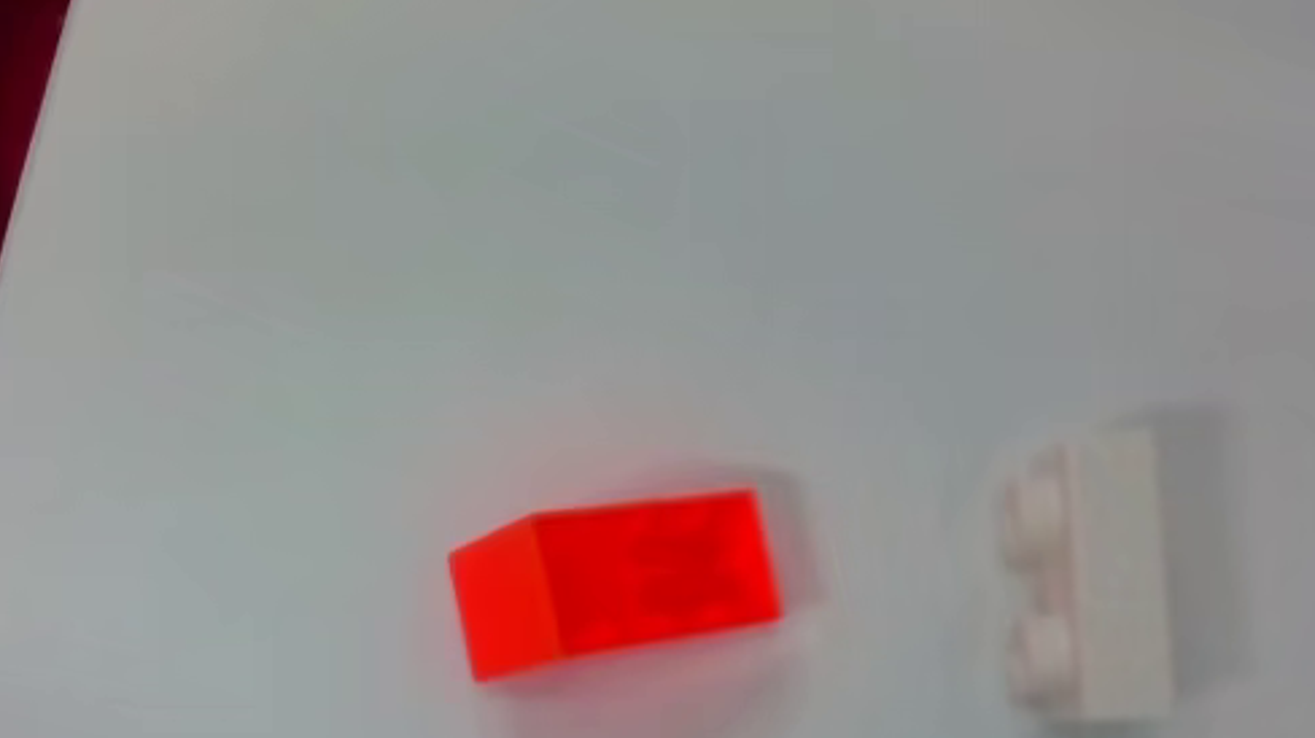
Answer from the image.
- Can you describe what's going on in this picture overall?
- Two toy blocks rest on a pale, smooth surface, one bright red and the other white with rounded studs on its side. The picture is rather blurry, and a bit of dark red shows in the top left corner.
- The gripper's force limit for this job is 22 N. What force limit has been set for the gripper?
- The gripper's force limit is set to 22 N.
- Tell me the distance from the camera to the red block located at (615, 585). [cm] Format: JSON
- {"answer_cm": 17.7}
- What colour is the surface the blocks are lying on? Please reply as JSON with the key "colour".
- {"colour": "light grey"}
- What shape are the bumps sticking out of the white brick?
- Round, like short cylinders
